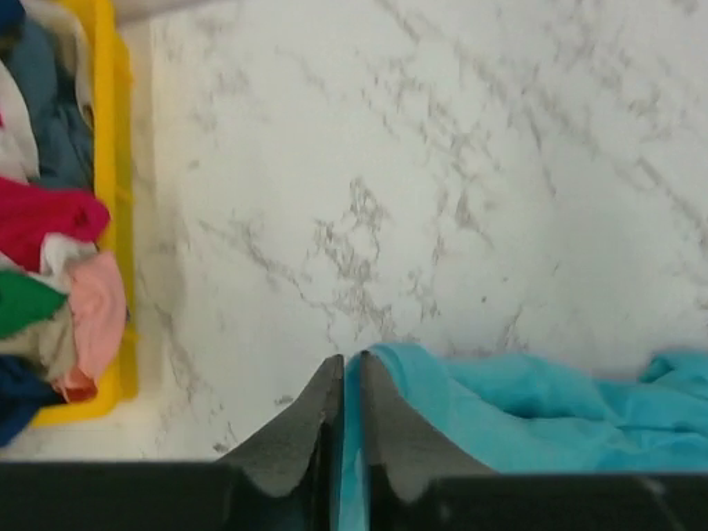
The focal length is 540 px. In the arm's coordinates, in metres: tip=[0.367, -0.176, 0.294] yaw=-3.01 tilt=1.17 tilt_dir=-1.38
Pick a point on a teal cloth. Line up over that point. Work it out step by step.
Teal cloth: pixel (700, 412)
Where the gripper would land: (405, 428)
Error right in the picture ≈ 0.198 m
Error up in the picture ≈ 0.004 m
Picture right, in the arm's axes = (cos(yaw), sin(yaw)) = (cos(-3.01), sin(-3.01)) = (-0.991, -0.131)
Picture up, in the arm's axes = (-sin(yaw), cos(yaw)) = (0.131, -0.991)
Move = error right × picture right + error up × picture up = 0.198 × (-0.991, -0.131) + 0.004 × (0.131, -0.991) = (-0.196, -0.030) m
Target = tip + move = (0.367, -0.176) + (-0.196, -0.030) = (0.171, -0.206) m
Distance to move = √((-0.196)² + (-0.030)²) = 0.198 m
Lined up before the move (within 0.02 m)? 0.198 ≥ 0.02, so no
